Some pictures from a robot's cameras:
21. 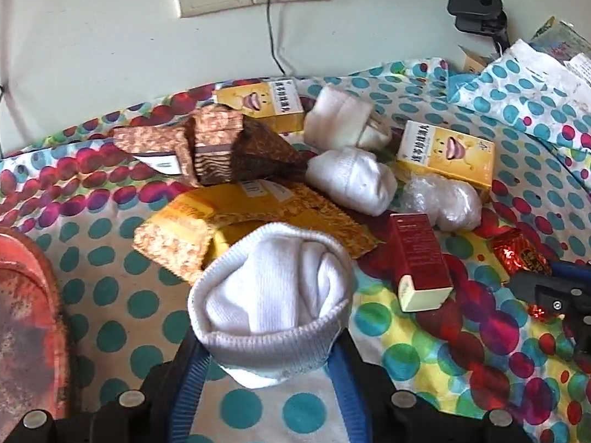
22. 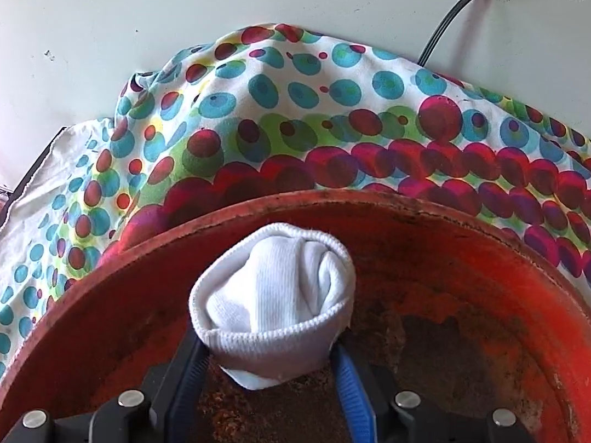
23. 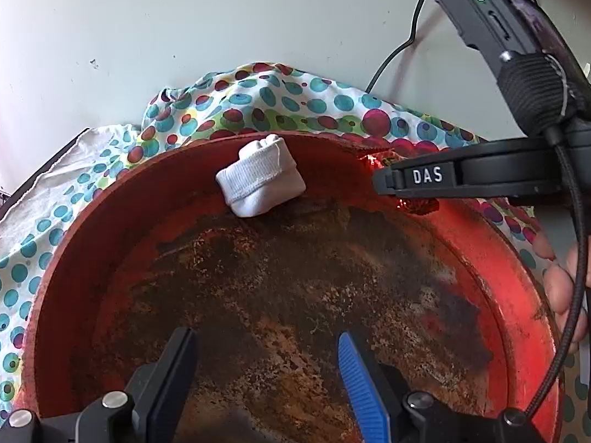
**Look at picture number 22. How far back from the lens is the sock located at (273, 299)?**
10.0 cm

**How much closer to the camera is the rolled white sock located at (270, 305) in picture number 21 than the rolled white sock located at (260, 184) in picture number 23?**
12.4 cm

